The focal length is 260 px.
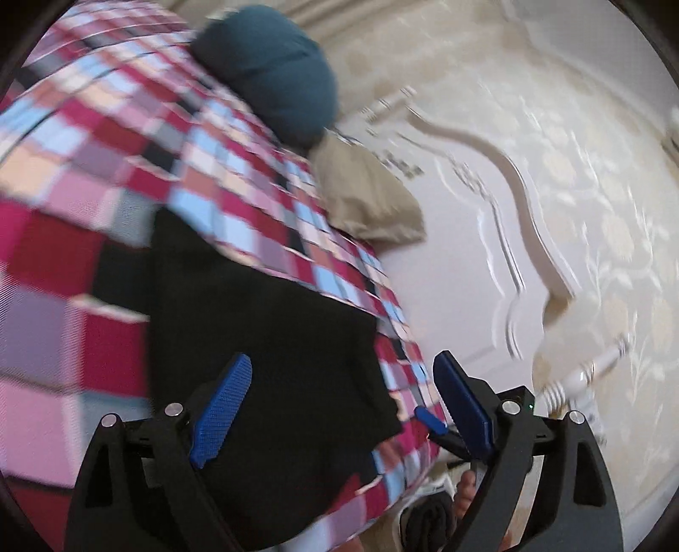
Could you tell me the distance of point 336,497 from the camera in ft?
0.660

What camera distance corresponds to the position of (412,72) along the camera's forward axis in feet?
3.578

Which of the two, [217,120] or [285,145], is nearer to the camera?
[217,120]

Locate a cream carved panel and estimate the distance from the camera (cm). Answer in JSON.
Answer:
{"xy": [531, 255], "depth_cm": 61.9}

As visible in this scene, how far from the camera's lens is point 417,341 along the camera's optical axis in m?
0.746

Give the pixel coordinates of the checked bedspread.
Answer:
(85, 212)

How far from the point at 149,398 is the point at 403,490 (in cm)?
36.9

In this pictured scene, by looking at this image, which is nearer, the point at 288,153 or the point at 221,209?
the point at 221,209

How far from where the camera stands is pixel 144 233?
0.571ft

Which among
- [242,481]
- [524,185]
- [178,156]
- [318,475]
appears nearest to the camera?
[242,481]

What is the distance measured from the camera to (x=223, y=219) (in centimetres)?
28.9

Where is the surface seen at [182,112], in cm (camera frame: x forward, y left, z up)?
(29.3, 25.8, 27.8)

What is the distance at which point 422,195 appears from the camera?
876 mm

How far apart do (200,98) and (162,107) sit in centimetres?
15.1

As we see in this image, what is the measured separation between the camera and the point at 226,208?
30.4cm

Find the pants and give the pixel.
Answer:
(263,348)

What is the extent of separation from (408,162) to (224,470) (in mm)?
1094

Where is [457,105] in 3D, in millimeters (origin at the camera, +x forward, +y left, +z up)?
(983, -582, 896)

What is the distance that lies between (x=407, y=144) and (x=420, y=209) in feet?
1.421

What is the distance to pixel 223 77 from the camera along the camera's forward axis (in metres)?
0.467
